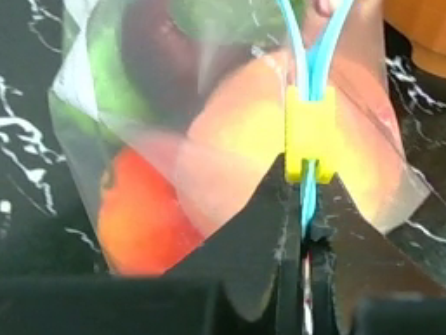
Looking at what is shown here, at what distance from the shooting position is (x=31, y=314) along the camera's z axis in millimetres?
37

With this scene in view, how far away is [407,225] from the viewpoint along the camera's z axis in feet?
1.141

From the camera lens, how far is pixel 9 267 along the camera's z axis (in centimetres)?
33.1

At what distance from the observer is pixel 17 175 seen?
0.354 m

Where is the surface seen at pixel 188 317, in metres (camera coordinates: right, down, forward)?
(-0.002, 0.008, 0.038)

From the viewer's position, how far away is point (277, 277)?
88mm

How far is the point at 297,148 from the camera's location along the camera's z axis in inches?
3.52

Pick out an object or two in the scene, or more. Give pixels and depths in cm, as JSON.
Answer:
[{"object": "yellow slider", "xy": [311, 136], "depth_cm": 8.9}]

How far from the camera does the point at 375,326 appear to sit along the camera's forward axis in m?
0.037

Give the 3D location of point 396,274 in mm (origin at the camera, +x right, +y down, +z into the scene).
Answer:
(23, 14, 88)

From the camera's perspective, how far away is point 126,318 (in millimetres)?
36
